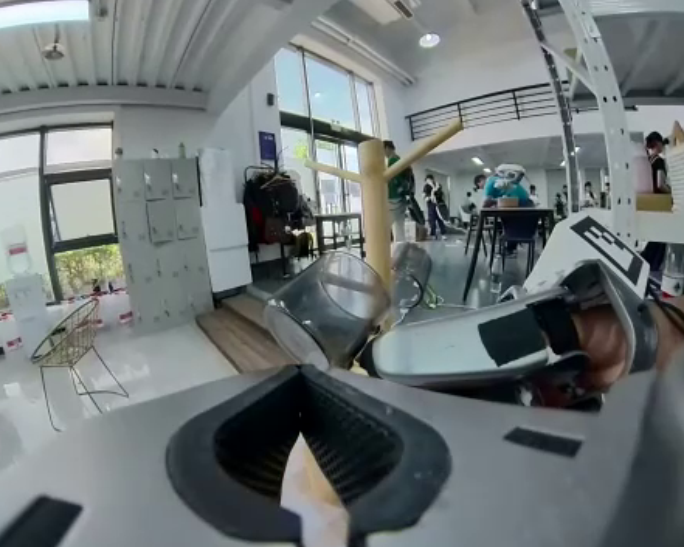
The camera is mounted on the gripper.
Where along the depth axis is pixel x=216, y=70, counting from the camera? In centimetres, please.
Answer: 185.0 cm.
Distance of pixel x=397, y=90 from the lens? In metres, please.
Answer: 5.812 m.
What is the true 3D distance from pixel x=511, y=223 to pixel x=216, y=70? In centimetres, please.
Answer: 376.2 cm.
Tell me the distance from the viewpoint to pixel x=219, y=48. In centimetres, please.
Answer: 152.1 cm.
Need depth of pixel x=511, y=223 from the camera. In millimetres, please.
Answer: 2345 mm.
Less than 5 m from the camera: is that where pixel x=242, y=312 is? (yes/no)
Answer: Yes.
